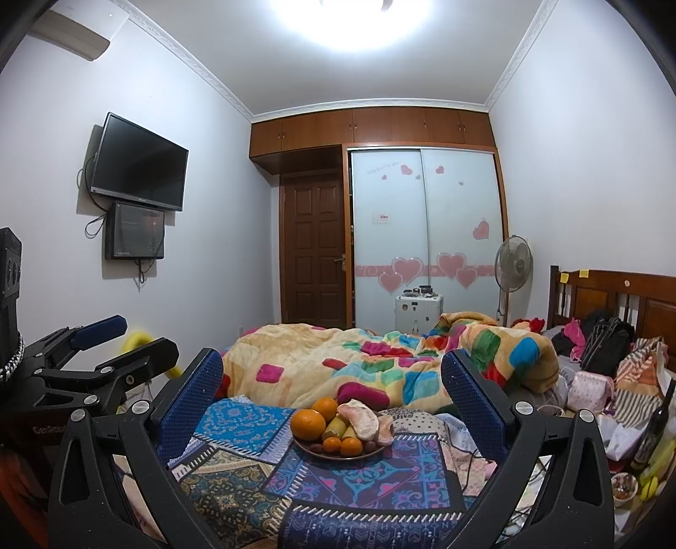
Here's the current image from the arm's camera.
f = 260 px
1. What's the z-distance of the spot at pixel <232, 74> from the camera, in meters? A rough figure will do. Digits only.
1.6
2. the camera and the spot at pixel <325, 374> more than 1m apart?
no
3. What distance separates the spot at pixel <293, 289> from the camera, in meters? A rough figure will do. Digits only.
3.1
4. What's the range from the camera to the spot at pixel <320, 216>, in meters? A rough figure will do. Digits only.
3.0
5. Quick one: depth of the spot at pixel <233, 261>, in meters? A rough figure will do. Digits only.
2.3
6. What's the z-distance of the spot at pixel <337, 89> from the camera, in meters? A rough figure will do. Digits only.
2.0
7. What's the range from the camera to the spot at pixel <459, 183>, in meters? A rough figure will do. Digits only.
2.1
